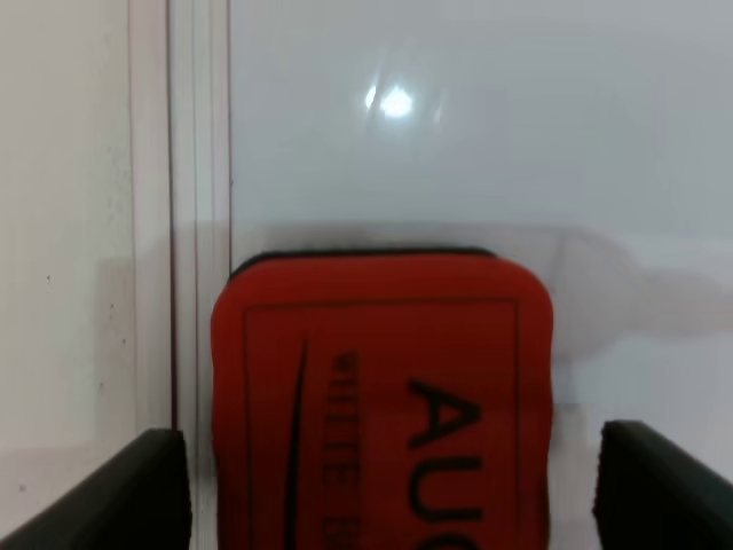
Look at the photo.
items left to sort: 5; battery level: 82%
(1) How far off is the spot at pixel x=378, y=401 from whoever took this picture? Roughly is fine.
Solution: 4 in
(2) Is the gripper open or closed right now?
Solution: The gripper is open, with its two fingers spread apart.
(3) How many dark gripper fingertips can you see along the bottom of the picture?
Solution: There are two dark fingertips.
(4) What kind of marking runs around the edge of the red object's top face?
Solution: a thin dark border line
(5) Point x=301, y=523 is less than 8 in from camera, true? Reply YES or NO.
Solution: YES
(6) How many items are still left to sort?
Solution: 5 items
